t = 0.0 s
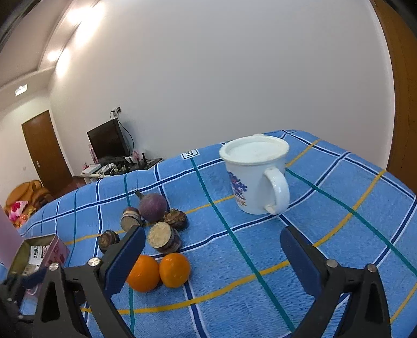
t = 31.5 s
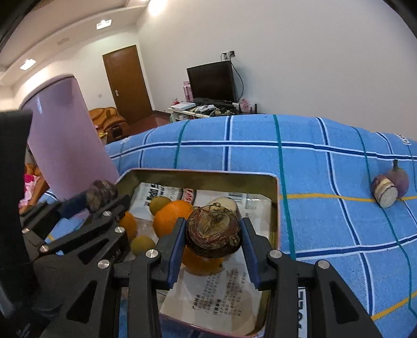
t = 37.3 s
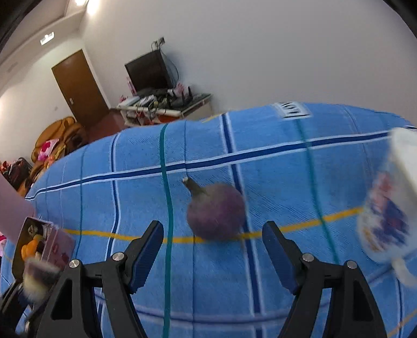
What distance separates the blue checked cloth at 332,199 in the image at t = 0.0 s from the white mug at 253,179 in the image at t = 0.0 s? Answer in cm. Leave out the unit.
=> 12.9
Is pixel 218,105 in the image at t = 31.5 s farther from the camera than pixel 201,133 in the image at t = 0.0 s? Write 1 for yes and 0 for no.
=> 1
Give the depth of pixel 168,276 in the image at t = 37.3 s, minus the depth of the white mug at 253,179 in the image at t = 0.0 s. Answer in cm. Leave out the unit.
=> -8.0
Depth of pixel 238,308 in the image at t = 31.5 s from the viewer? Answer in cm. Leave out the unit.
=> 9.8
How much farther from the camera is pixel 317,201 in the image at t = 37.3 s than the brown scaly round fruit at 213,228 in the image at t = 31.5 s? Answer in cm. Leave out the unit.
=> 4.1
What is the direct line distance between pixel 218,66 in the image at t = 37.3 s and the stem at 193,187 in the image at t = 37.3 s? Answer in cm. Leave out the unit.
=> 128.7
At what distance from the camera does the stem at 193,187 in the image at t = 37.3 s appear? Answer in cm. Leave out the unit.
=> 13.4
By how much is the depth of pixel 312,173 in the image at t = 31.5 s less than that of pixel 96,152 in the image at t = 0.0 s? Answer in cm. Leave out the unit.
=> 169.5
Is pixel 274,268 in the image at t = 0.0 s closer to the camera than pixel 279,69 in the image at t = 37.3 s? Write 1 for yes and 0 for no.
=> 1
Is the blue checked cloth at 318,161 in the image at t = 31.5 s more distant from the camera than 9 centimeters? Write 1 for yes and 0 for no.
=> 1
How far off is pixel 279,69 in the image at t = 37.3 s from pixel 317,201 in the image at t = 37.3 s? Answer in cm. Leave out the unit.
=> 102.8
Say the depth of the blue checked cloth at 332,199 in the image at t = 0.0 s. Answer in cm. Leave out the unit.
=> 19.3
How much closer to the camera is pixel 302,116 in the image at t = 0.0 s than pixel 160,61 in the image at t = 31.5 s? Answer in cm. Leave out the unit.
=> 169.4
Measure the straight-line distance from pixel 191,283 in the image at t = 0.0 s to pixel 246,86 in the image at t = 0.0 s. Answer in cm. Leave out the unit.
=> 114.1
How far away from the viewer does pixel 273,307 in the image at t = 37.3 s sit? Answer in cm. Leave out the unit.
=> 8.8
